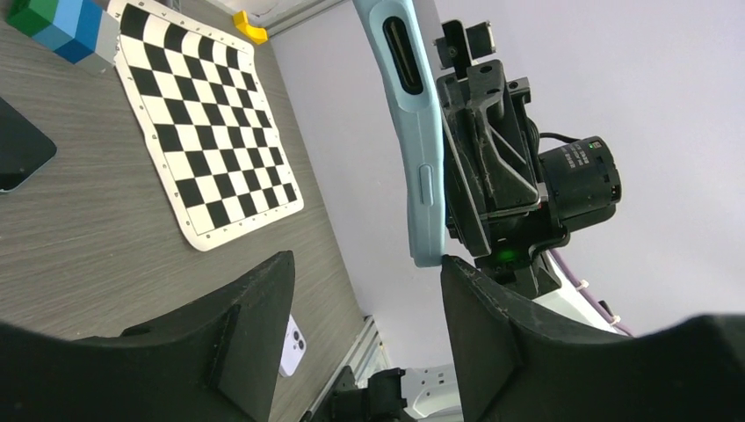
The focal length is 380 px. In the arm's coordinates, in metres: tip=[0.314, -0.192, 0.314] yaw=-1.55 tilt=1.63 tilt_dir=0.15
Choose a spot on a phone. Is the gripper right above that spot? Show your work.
Phone: pixel (26, 147)
Where the gripper would land: left of the picture
Offset right in the picture: about -0.076 m, ignoring height (the point only appears right of the landing spot because of the viewpoint)
Offset up in the picture: about 0.175 m
Picture right, in the arm's axes = (cos(yaw), sin(yaw)) = (cos(-1.55), sin(-1.55)) = (0.021, -1.000)
Picture up, in the arm's axes = (-sin(yaw), cos(yaw)) = (1.000, 0.021)
Move = offset right * picture right + offset up * picture up = -0.076 * (0.021, -1.000) + 0.175 * (1.000, 0.021) = (0.173, 0.080) m
New position = tip + move = (0.314, -0.192) + (0.173, 0.080) = (0.487, -0.112) m
Length of the move = sqrt(0.173^2 + 0.080^2) = 0.191 m
Lined up (within 0.02 m)? 0.191 >= 0.02, so no
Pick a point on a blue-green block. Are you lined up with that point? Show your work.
Blue-green block: pixel (78, 48)
Where the gripper would land: left of the picture
Offset right in the picture: about -0.115 m, ignoring height (the point only appears right of the landing spot because of the viewpoint)
Offset up in the picture: about 0.292 m
Picture right, in the arm's axes = (cos(yaw), sin(yaw)) = (cos(-1.55), sin(-1.55)) = (0.021, -1.000)
Picture up, in the arm's axes = (-sin(yaw), cos(yaw)) = (1.000, 0.021)
Move = offset right * picture right + offset up * picture up = -0.115 * (0.021, -1.000) + 0.292 * (1.000, 0.021) = (0.290, 0.121) m
New position = tip + move = (0.314, -0.192) + (0.290, 0.121) = (0.604, -0.071) m
Length of the move = sqrt(0.290^2 + 0.121^2) = 0.314 m
Lined up (within 0.02 m)? 0.314 >= 0.02, so no
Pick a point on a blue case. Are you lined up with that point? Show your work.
Blue case: pixel (415, 107)
Where the gripper would land: left of the picture
Offset right in the picture: about -0.051 m, ignoring height (the point only appears right of the landing spot because of the viewpoint)
Offset up in the picture: about -0.001 m
Picture right, in the arm's axes = (cos(yaw), sin(yaw)) = (cos(-1.55), sin(-1.55)) = (0.021, -1.000)
Picture up, in the arm's axes = (-sin(yaw), cos(yaw)) = (1.000, 0.021)
Move = offset right * picture right + offset up * picture up = -0.051 * (0.021, -1.000) + (-0.001) * (1.000, 0.021) = (-0.002, 0.051) m
New position = tip + move = (0.314, -0.192) + (-0.002, 0.051) = (0.312, -0.141) m
Length of the move = sqrt((-0.002)^2 + 0.051^2) = 0.051 m
Lined up (within 0.02 m)? 0.051 >= 0.02, so no
